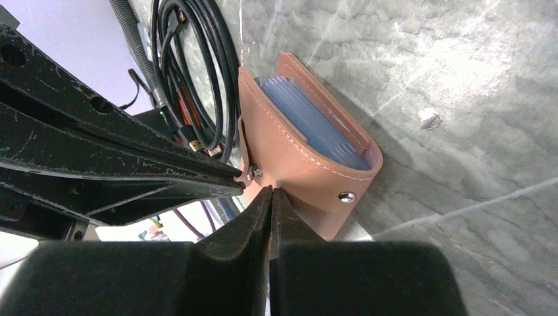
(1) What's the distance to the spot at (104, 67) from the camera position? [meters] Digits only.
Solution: 0.636
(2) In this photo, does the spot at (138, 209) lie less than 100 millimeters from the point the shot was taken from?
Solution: No.
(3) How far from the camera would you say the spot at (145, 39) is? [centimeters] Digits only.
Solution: 34.8
